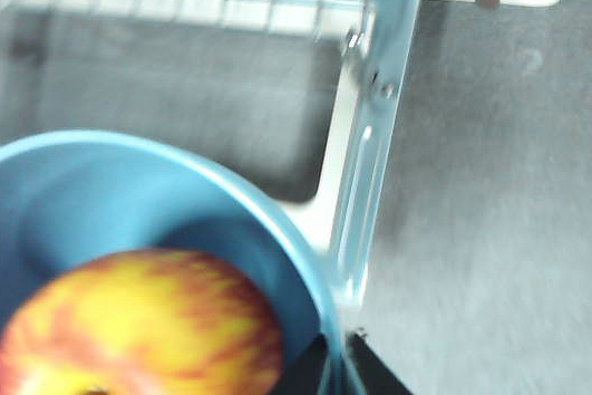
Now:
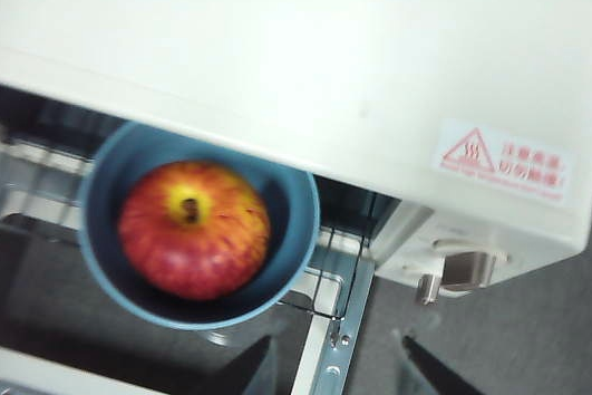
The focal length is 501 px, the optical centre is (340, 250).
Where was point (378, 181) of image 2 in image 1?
out of view
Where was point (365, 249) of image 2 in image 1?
out of view
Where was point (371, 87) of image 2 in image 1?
out of view
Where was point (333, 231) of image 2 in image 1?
out of view
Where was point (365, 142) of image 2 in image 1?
out of view
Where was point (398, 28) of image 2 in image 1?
out of view
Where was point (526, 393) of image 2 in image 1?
out of view
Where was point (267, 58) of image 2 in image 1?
out of view
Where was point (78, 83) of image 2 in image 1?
out of view
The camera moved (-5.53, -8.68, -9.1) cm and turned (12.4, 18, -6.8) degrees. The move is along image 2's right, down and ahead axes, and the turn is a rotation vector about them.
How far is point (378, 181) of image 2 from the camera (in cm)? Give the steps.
In image 1: out of view, so can't triangulate
Depth by eye ≈ 19.6 cm
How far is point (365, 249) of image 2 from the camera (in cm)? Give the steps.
In image 1: out of view, so can't triangulate
Depth by eye ≈ 35.5 cm
